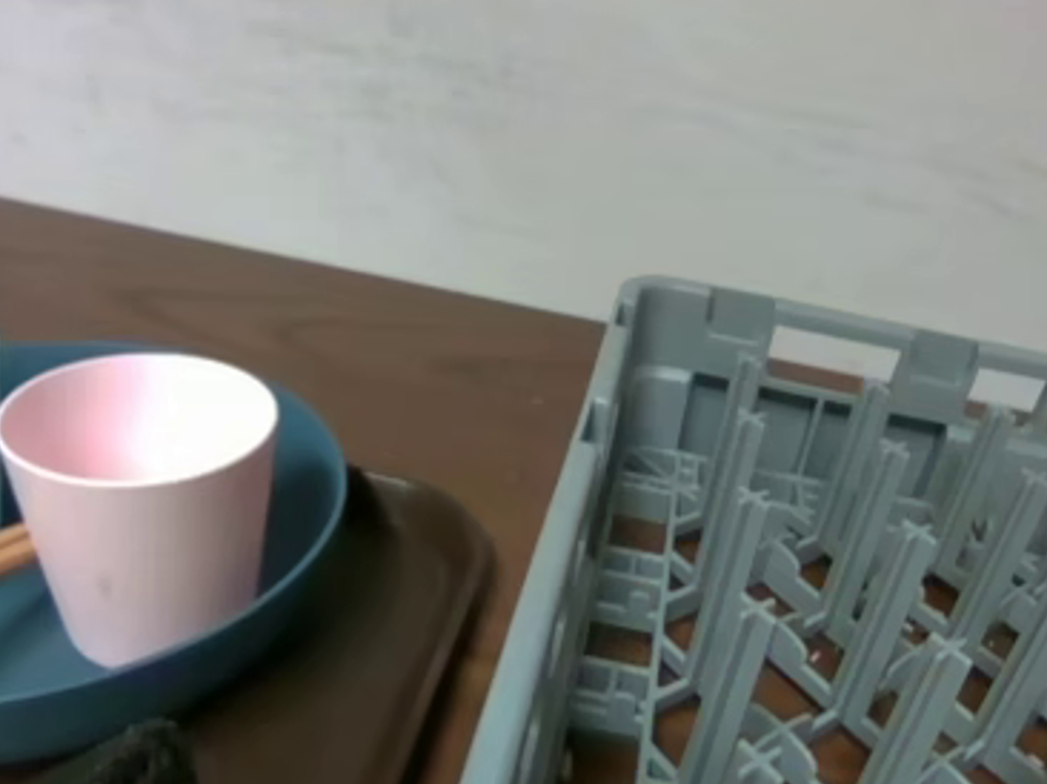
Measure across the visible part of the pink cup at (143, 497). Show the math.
Real size ≈ 6.8 cm
Opposite edges: (34, 537), (273, 450)
Size in pixels = sqrt((273 - 34)^2 + (537 - 450)^2) = 254 px
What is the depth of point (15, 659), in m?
0.290
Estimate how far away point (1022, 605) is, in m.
0.381
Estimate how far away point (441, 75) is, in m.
0.545
